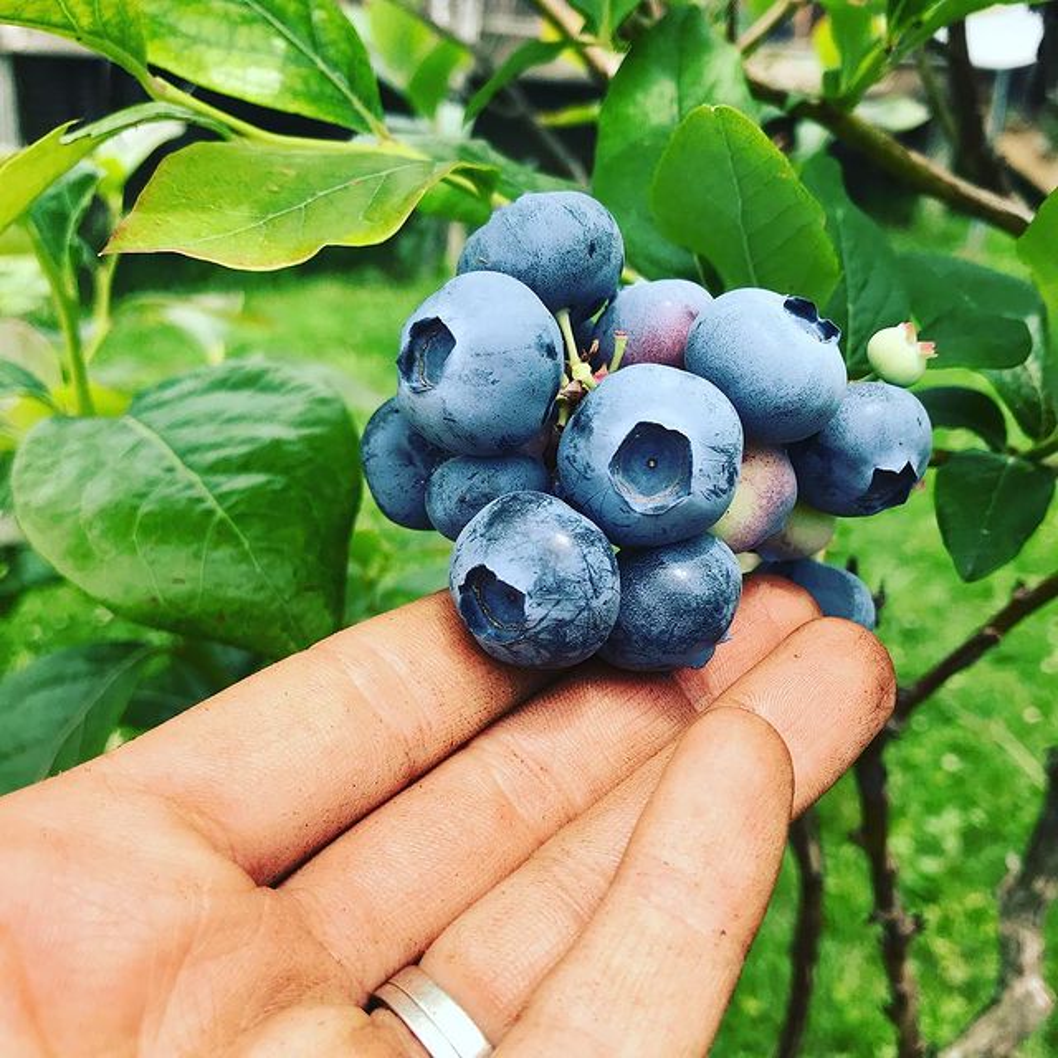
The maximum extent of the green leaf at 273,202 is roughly 39 millimetres.
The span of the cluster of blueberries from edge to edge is 62 millimetres.
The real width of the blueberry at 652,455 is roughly 20 millimetres.
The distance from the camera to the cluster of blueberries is 198 millimetres.
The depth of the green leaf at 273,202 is 199 millimetres.
